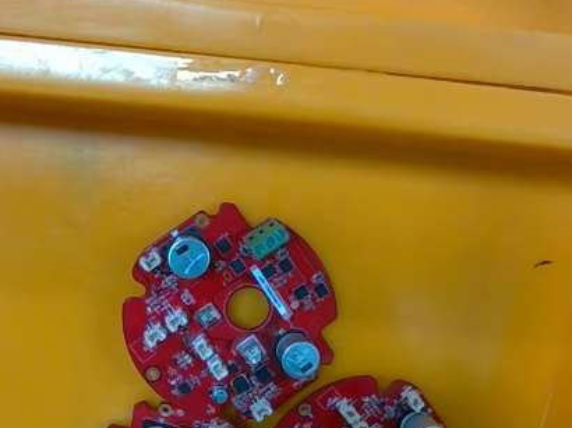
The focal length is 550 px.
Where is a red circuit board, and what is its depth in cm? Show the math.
Location: (162, 333)
Opposite edges: (147, 378), (311, 249)
Size in pixels = √((311 − 147)² + (378 − 249)²) = 209 px
Actual size ≈ 9.1 cm
Distance from the camera = focal length × actual size / size in pixels = 550 × 9.1 / 209 = 23.9 cm
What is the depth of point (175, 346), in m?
0.235
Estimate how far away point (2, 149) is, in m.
0.225
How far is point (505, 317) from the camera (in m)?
0.249
